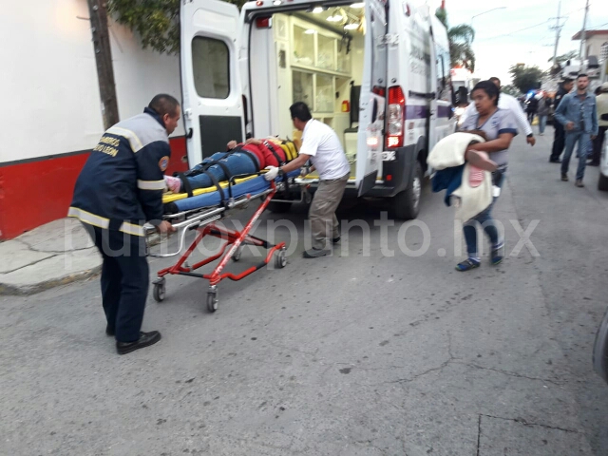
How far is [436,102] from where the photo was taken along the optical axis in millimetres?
7473

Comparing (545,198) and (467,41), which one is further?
(467,41)

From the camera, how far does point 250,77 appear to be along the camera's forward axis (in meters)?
6.48

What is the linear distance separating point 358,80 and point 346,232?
500 cm

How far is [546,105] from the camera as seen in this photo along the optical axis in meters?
17.6

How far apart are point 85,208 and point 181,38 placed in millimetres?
2786

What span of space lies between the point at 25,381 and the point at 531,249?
189 inches

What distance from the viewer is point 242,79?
20.9ft

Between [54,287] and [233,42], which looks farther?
[233,42]

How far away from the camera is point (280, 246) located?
16.8 ft

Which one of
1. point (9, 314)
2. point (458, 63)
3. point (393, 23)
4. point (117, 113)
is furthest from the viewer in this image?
point (458, 63)

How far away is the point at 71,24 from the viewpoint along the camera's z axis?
6.70 meters

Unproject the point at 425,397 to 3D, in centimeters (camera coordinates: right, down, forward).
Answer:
(68, 96, 282)

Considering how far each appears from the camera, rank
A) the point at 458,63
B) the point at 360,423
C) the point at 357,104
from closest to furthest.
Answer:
the point at 360,423, the point at 357,104, the point at 458,63

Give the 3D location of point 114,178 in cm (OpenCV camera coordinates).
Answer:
(-122, -32, 321)

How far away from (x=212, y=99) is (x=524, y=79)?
6504 cm

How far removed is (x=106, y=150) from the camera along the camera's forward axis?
325cm

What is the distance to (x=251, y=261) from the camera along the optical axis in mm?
5406

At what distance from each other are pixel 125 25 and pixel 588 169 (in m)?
9.28

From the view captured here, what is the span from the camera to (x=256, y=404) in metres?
2.83

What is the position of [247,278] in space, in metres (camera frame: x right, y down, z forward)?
(-0.56, 0.50, 4.92)

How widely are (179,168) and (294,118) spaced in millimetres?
4156

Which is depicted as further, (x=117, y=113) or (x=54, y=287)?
(x=117, y=113)
